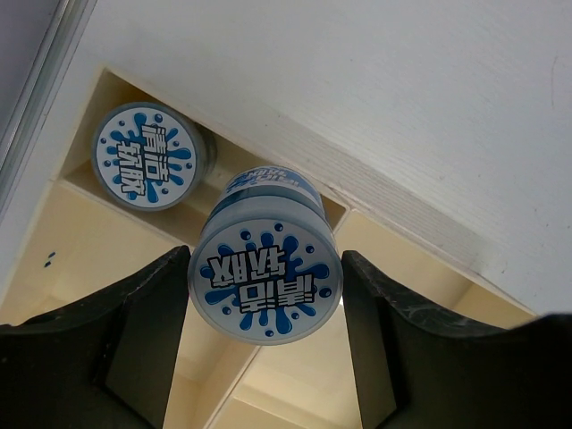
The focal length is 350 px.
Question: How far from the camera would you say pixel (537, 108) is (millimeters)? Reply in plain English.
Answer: The estimated depth of pixel (537, 108) from the camera is 278 mm.

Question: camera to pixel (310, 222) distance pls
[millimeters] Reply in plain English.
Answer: Pixel (310, 222) lies at roughly 133 mm from the camera.

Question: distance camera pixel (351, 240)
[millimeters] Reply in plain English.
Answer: The camera depth at pixel (351, 240) is 299 mm.

